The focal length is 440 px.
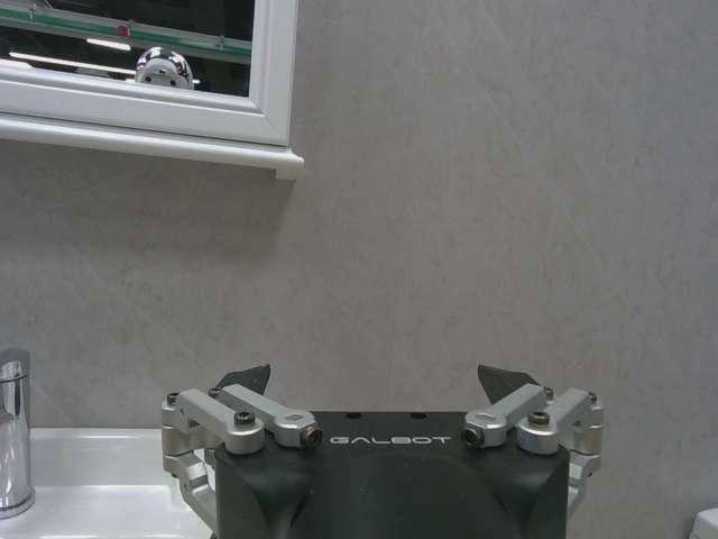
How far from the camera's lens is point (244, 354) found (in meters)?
0.63

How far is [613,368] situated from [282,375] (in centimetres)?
54.6

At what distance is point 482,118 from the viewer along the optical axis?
0.66 m

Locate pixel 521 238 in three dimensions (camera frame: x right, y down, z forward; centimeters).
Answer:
(26.6, -5.2, 68.5)

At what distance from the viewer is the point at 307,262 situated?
63.4 centimetres

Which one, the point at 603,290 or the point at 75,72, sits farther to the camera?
the point at 603,290

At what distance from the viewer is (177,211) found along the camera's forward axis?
594 millimetres

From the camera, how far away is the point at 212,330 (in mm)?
616

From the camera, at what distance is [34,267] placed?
1.858ft

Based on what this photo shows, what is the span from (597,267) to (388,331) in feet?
1.19

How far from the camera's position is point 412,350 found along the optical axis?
676 mm

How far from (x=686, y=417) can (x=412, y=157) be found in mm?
657

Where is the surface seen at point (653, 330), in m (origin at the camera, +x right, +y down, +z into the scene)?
(0.511, 0.100, 0.732)

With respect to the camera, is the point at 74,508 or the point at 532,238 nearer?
the point at 74,508

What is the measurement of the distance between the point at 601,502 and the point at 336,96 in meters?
0.79

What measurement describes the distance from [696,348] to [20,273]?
41.36 inches

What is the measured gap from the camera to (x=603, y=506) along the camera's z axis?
2.420 feet

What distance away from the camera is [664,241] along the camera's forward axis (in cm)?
72.6

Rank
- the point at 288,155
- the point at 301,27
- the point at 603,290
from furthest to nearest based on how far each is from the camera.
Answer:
the point at 603,290 > the point at 301,27 > the point at 288,155

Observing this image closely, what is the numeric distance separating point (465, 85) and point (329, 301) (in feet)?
1.25

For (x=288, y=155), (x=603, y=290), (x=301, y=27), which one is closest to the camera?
(x=288, y=155)

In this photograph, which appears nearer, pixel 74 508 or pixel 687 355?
pixel 74 508

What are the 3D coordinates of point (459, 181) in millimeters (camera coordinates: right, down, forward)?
(163, -137, 663)
